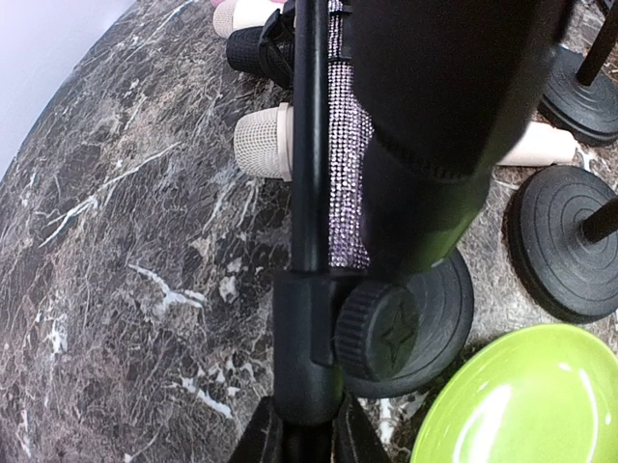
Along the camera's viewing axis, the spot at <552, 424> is 5.1 inches out.
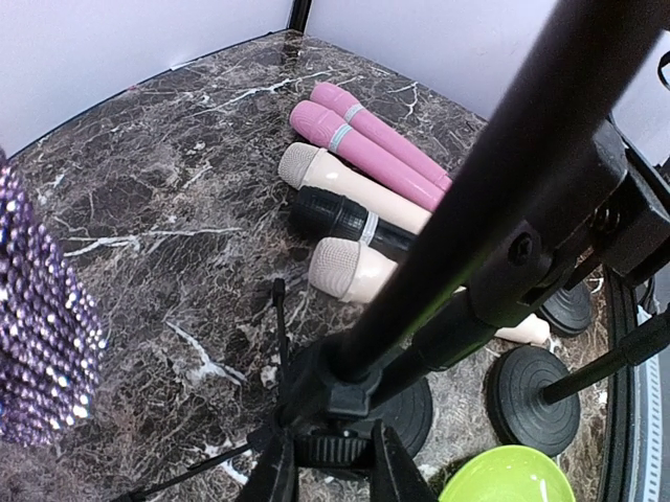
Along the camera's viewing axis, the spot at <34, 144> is 12.1 inches out.
